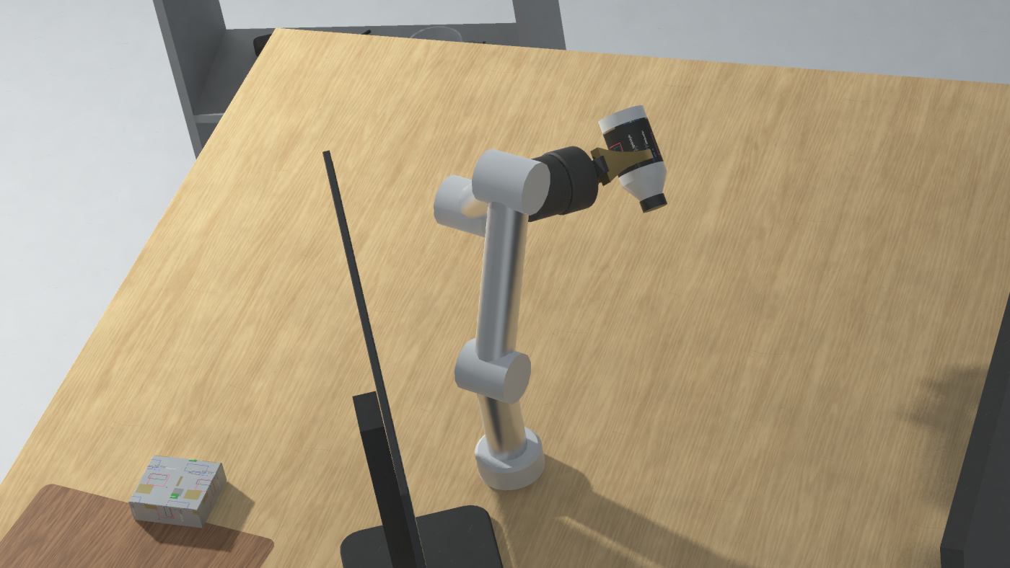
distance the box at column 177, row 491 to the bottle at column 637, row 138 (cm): 66
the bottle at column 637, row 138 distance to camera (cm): 326
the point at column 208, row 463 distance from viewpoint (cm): 324
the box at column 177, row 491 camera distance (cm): 321
